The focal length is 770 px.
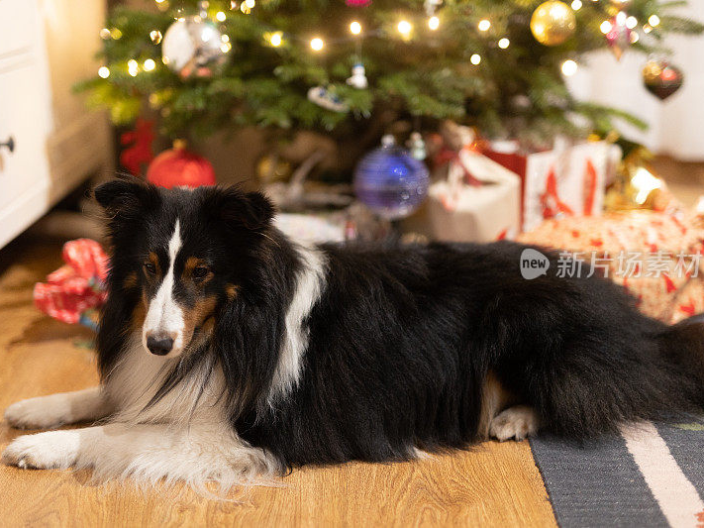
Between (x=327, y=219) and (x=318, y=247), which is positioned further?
(x=327, y=219)

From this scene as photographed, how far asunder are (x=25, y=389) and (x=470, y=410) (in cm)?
142

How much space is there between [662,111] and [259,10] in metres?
3.26

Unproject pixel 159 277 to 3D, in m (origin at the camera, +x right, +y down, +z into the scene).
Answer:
(-0.45, 0.03, 1.81)

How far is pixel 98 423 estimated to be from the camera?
7.00 ft

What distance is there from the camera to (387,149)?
3439 mm

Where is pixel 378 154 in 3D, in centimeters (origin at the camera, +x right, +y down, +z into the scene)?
(12, -49, 342)

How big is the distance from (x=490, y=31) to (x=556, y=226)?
903 millimetres

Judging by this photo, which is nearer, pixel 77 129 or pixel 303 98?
pixel 303 98

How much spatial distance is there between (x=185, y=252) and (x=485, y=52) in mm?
2127

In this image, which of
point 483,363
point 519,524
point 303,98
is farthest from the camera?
point 303,98

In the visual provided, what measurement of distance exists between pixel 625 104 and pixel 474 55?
2320 mm

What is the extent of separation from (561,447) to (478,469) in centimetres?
25

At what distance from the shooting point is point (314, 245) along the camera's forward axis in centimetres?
217

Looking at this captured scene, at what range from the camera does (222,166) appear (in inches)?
193

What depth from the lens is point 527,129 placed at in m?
3.71

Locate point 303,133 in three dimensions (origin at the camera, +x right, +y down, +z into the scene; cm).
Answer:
(-27, -73, 428)

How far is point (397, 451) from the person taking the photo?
6.79ft

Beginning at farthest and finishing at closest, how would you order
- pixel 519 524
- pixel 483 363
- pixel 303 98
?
pixel 303 98 → pixel 483 363 → pixel 519 524

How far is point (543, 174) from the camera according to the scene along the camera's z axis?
3518 millimetres

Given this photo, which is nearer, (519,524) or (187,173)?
(519,524)

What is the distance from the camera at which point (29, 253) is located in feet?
12.8

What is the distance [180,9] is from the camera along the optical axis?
328 cm
